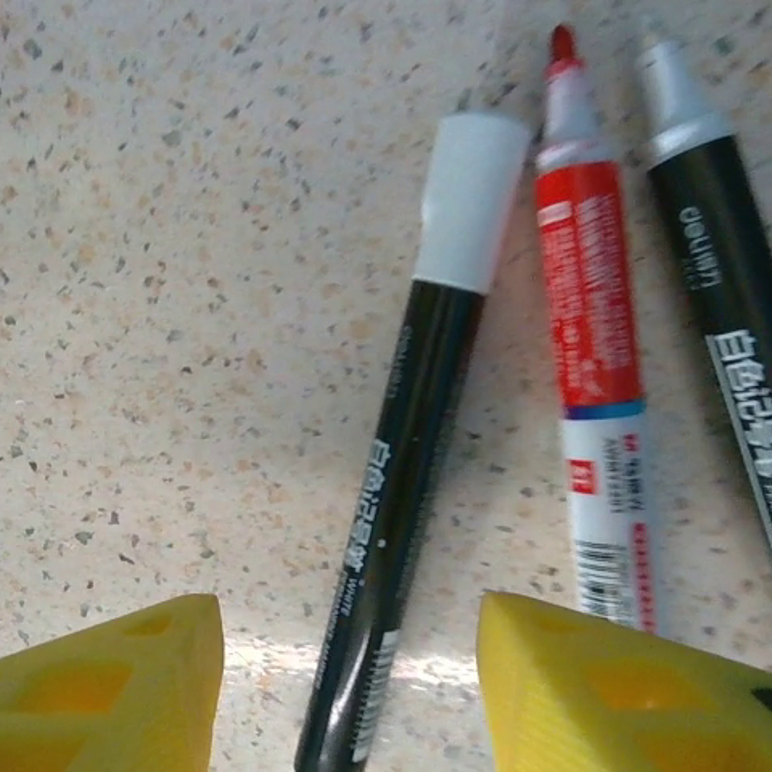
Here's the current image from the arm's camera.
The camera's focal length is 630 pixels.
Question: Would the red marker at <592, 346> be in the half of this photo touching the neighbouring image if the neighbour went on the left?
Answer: no

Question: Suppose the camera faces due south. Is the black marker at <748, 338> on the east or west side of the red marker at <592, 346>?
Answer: west

